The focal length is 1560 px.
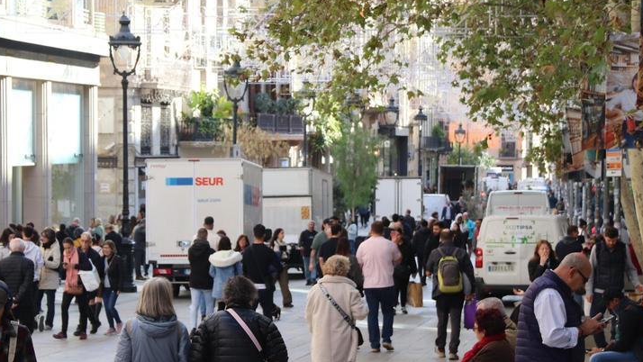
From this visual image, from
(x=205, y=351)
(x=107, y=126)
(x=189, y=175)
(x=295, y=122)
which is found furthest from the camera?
(x=295, y=122)

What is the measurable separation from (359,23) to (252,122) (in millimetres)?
51138

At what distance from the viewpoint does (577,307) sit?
956cm

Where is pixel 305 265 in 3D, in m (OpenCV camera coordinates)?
(-0.38, 2.01, 37.16)

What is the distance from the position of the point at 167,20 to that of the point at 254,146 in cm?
977

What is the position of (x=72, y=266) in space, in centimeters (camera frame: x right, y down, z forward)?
(-370, 126, 2302)

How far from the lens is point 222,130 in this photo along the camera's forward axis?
5965 cm

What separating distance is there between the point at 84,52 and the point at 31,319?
25187mm

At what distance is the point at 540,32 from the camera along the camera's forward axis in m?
22.7

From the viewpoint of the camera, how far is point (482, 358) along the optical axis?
451 inches

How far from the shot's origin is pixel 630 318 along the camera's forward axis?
13509 millimetres

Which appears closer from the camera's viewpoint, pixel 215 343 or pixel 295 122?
pixel 215 343

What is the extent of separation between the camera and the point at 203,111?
60.4 m

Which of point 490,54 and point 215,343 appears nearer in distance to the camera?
point 215,343

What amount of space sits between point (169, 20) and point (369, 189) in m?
22.5

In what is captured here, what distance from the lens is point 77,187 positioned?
46189 millimetres

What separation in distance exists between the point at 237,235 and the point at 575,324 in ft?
79.8

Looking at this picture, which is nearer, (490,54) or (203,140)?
(490,54)

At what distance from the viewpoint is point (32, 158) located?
42.6m

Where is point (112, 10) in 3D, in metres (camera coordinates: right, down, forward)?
(-6.58, -5.36, 48.92)

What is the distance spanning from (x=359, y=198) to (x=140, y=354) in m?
65.0

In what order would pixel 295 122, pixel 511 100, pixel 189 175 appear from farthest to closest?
pixel 295 122
pixel 189 175
pixel 511 100

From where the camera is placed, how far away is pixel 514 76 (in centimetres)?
2783
